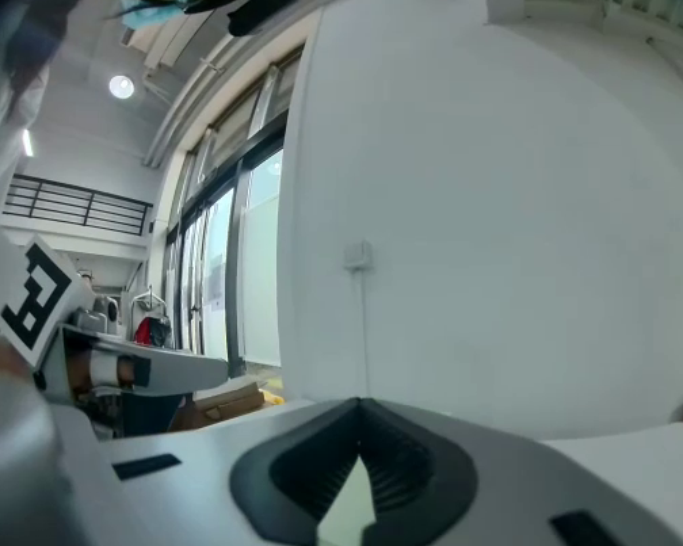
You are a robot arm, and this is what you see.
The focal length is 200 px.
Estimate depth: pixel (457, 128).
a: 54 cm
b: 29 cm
a
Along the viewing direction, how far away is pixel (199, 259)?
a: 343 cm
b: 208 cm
b
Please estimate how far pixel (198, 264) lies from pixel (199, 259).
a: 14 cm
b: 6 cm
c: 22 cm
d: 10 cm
b
